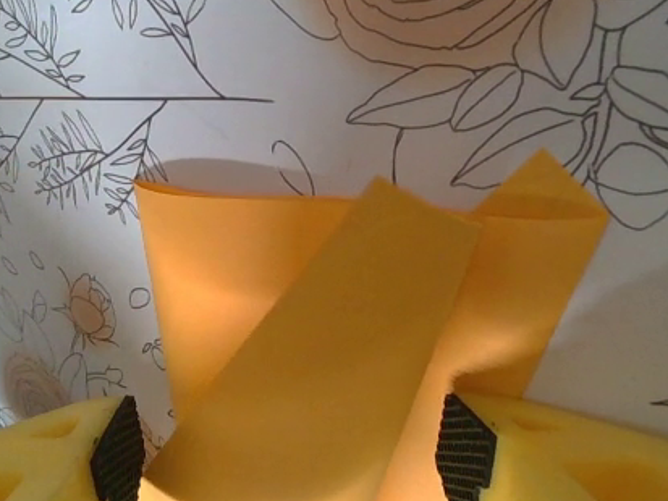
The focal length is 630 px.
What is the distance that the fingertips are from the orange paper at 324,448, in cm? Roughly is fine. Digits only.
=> 1
